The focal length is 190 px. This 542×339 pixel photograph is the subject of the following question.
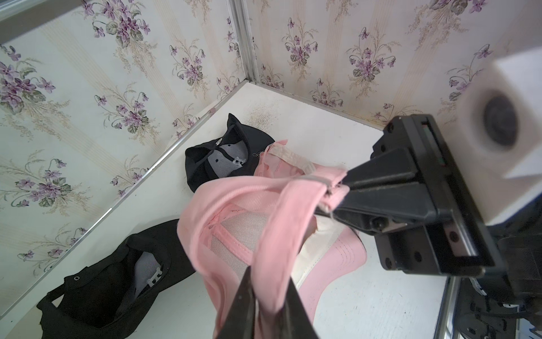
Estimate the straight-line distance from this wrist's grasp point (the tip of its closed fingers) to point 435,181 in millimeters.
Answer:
113

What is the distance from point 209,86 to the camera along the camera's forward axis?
2.197 feet

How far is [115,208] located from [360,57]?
2.572ft

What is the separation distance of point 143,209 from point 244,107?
42.2 cm

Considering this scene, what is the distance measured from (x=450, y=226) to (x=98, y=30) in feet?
2.032

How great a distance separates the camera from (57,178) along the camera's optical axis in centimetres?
43.2

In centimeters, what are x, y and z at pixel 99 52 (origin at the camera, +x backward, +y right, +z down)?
(-41.0, -36.3, -23.4)

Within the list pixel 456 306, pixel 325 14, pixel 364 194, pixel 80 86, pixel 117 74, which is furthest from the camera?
pixel 325 14

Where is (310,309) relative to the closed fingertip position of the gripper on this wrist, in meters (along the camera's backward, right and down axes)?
(-0.150, 0.055, 0.121)

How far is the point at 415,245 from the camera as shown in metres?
0.131

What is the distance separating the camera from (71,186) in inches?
17.96

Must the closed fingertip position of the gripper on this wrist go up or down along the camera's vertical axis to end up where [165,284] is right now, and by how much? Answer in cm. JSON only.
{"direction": "down", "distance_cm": 13.2}

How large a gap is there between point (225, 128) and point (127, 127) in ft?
0.870

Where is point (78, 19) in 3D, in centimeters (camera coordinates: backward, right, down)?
(-36.5, -36.5, -26.8)

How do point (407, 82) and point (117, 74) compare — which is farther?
point (407, 82)

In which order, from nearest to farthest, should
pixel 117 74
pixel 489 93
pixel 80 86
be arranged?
pixel 489 93
pixel 80 86
pixel 117 74

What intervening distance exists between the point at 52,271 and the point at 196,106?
0.547 metres

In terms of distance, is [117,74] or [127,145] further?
[127,145]

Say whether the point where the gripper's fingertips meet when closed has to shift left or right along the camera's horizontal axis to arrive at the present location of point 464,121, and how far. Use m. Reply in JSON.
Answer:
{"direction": "right", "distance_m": 0.083}

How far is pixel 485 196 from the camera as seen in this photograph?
104 mm

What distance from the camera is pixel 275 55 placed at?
26.43 inches

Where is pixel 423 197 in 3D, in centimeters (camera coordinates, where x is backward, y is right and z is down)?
(-11.2, 9.2, 1.7)

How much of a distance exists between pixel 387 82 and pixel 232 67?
20.40 inches

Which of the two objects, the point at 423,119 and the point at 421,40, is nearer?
the point at 423,119

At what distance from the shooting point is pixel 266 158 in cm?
46.3

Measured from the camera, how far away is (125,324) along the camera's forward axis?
0.290 m

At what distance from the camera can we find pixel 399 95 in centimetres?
52.5
